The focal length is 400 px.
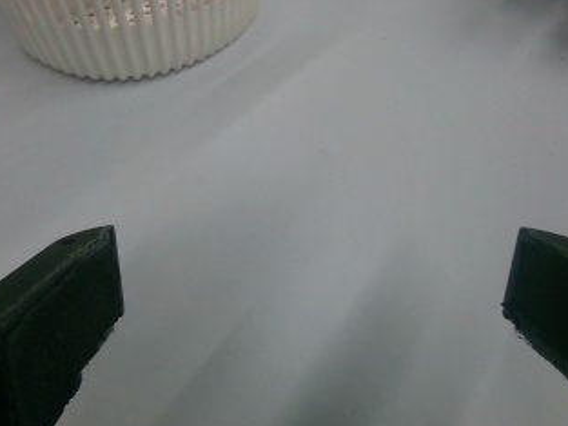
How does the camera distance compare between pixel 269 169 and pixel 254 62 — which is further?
pixel 254 62

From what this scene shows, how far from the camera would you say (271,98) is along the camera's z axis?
0.21 metres

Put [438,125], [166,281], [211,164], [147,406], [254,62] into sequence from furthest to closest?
[254,62] > [438,125] > [211,164] > [166,281] > [147,406]

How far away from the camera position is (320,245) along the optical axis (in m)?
0.16

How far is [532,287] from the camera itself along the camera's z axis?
83 mm

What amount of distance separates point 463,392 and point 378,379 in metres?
0.03

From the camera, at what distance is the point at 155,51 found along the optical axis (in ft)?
0.64

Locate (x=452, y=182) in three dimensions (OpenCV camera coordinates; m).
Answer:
(0.079, -0.014, 0.185)

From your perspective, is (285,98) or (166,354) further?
(285,98)

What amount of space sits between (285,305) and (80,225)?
8.8 cm

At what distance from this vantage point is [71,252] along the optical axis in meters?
0.07

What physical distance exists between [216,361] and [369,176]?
0.10 meters

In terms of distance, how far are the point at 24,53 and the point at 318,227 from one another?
19.2 cm

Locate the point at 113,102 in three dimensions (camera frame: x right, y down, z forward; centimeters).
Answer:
(-8.7, -5.6, 19.8)

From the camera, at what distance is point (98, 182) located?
0.17 metres

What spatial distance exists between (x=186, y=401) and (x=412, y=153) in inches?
5.81

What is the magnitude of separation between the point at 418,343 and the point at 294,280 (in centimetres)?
4.9

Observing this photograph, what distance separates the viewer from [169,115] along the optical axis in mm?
196

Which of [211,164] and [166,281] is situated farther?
[211,164]

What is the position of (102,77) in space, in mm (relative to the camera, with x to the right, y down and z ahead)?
(-94, -70, 201)

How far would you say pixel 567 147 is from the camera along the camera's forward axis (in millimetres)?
205

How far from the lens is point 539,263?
81 mm

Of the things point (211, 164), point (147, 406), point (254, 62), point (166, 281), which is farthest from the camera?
point (254, 62)
